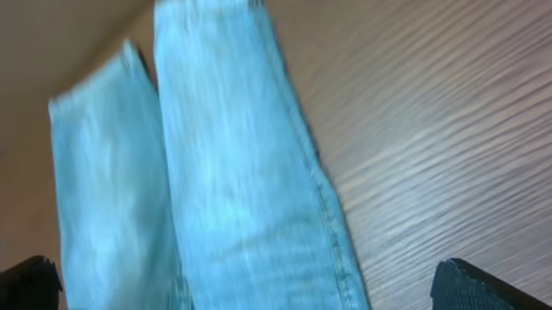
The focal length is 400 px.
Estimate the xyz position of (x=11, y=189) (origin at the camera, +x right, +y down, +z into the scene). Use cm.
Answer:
(-46.1, 6.1, 66.5)

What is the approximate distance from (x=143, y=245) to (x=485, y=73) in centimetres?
43.1

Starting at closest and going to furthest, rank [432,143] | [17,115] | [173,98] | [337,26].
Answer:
[432,143] → [337,26] → [173,98] → [17,115]

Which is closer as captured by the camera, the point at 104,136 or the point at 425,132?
the point at 425,132

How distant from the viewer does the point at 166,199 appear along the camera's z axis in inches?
20.06

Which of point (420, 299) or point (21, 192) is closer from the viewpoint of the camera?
point (420, 299)

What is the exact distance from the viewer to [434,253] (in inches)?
14.46

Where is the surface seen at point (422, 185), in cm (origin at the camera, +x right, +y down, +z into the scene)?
(13.3, 2.8, 38.0)

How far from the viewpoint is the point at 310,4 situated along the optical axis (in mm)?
461

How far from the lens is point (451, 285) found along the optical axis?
0.303ft

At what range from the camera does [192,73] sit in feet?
1.622

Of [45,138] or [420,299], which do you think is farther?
[45,138]

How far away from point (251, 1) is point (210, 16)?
0.180 ft

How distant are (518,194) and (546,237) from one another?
37 millimetres

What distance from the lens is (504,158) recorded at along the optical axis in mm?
354

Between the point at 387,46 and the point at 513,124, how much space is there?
0.135 meters

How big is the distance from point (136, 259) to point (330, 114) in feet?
1.019

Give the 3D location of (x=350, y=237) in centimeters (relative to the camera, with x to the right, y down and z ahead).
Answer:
(7.1, 8.0, 40.2)

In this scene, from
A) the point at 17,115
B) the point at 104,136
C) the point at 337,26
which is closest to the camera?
the point at 337,26

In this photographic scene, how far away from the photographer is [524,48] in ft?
1.179

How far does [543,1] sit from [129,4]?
0.504 m

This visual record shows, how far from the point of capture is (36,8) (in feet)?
1.613

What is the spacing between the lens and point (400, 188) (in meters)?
0.387
